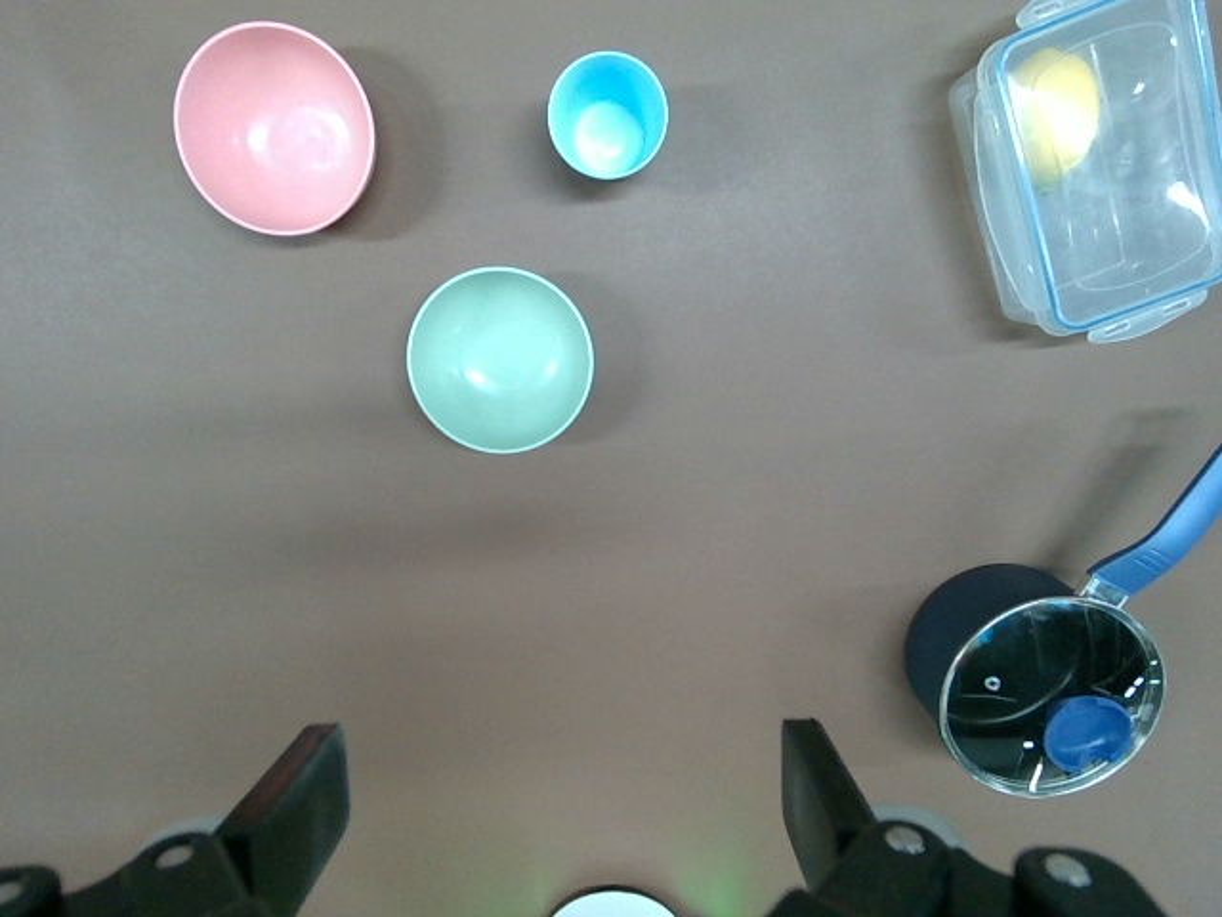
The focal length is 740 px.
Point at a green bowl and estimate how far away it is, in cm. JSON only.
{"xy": [499, 342], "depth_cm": 58.0}
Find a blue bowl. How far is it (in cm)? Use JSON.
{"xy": [608, 113], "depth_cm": 54.4}
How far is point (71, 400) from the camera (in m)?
0.60
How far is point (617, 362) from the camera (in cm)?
59.3
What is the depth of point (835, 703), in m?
0.66
